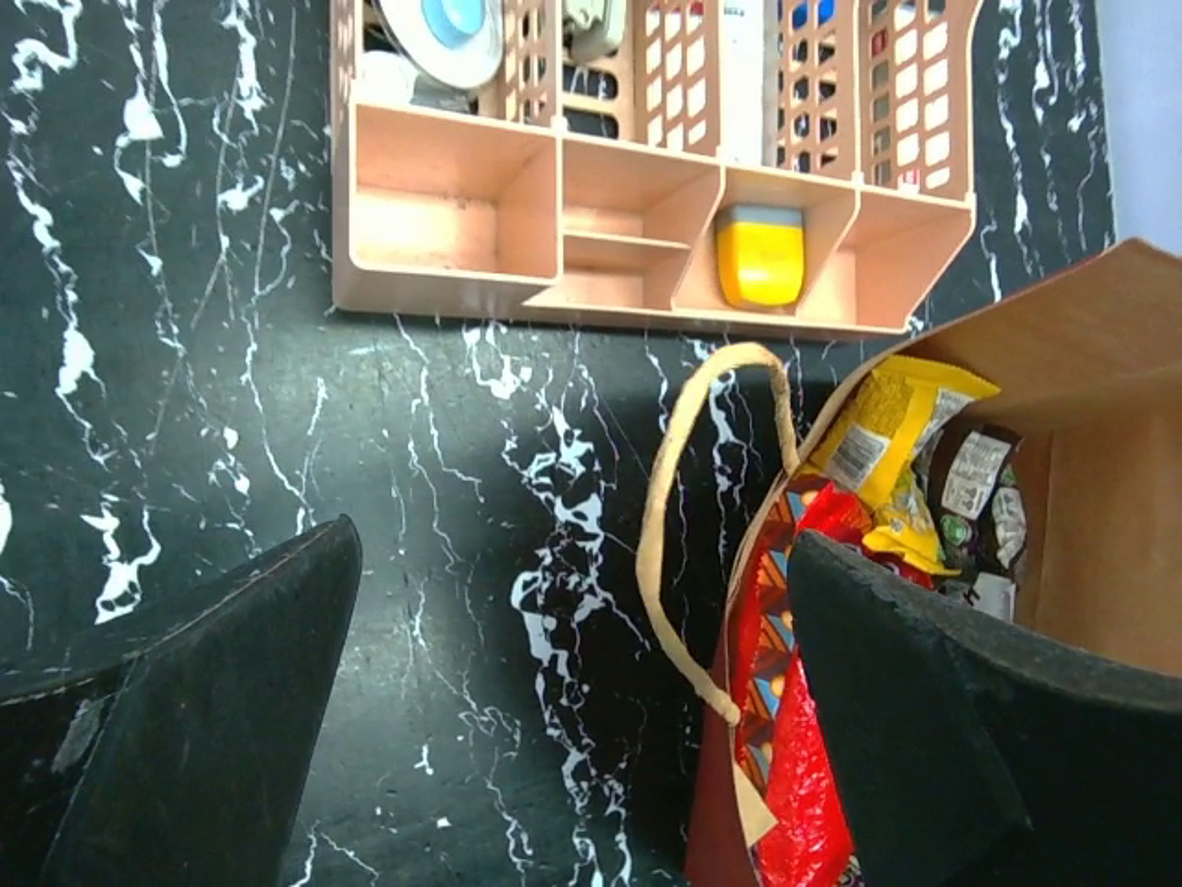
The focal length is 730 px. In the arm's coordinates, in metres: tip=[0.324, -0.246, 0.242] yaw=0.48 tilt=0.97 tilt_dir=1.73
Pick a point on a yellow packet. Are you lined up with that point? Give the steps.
Yellow packet: pixel (909, 396)
Going straight down, the gripper lands at: (385, 497)
Error right in the image ≈ 0.224 m
Error up in the image ≈ 0.050 m
Image right, in the arm's axes = (cos(yaw), sin(yaw)) = (cos(0.48), sin(0.48)) = (0.887, 0.462)
Image up, in the arm's axes = (-sin(yaw), cos(yaw)) = (-0.462, 0.887)
Move = error right × image right + error up × image up = 0.224 × (0.887, 0.462) + 0.050 × (-0.462, 0.887) = (0.176, 0.148) m
New position = tip + move = (0.324, -0.246) + (0.176, 0.148) = (0.500, -0.098) m
Length of the move = √(0.176² + 0.148²) = 0.230 m
Lined up (within 0.02 m)? 0.230 ≥ 0.02, so no
